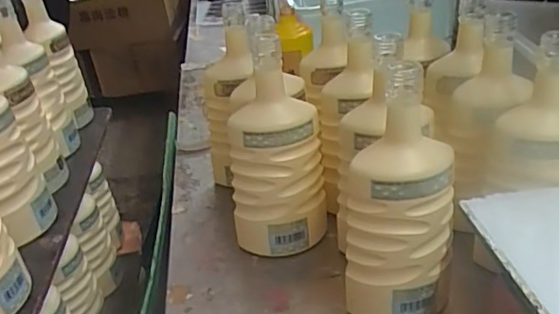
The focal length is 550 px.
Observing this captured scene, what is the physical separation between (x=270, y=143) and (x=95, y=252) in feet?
1.535

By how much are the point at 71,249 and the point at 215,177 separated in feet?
0.817

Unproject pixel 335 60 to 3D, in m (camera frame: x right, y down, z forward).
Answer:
(0.073, -0.126, 0.714)

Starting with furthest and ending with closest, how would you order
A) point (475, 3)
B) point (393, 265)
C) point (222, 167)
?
point (222, 167)
point (475, 3)
point (393, 265)

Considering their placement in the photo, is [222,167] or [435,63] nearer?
[435,63]

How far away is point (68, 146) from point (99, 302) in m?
0.257

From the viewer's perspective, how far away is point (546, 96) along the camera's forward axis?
51.8 centimetres

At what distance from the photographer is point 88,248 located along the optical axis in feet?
2.885

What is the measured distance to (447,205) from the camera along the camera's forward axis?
509 millimetres

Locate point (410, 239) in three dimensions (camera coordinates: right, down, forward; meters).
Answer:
(0.118, 0.074, 0.495)

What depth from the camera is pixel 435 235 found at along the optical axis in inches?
19.79

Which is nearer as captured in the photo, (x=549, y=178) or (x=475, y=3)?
(x=549, y=178)

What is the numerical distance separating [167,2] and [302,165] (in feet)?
4.810

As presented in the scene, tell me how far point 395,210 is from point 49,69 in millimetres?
571

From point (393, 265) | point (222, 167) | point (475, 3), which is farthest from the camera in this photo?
point (222, 167)

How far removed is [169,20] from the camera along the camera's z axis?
6.254 ft

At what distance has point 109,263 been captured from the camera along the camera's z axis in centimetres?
96.1

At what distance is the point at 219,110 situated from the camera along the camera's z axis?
2.390 feet

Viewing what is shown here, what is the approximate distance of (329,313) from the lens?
0.565m

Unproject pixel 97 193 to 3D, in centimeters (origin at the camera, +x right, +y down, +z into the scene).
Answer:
(-32.8, 6.6, 99.3)

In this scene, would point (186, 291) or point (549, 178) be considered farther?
point (186, 291)

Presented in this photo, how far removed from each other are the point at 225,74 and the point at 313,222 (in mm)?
217

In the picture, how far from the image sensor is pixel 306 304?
58.3 centimetres
